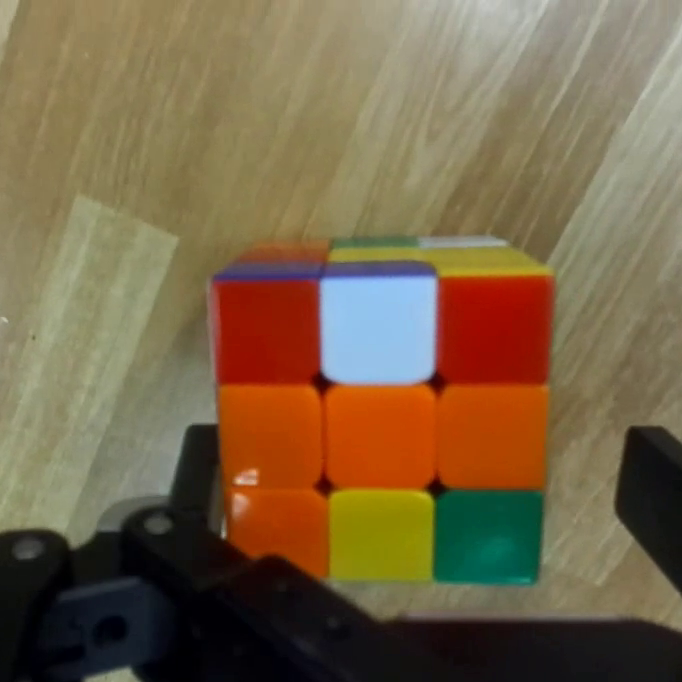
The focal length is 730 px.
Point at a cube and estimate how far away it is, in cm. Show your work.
Position in the image: (379, 296)
Endpoints: (320, 323), (436, 323)
Size in the image = 436 - 320 = 116 px
Actual size ≈ 2.0 cm
Distance from the camera = focal length · actual size / size in the image = 730 · 2.0 / 116 = 12.6 cm
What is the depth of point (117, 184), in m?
0.18
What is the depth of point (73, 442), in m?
0.20
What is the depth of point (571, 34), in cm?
15.9
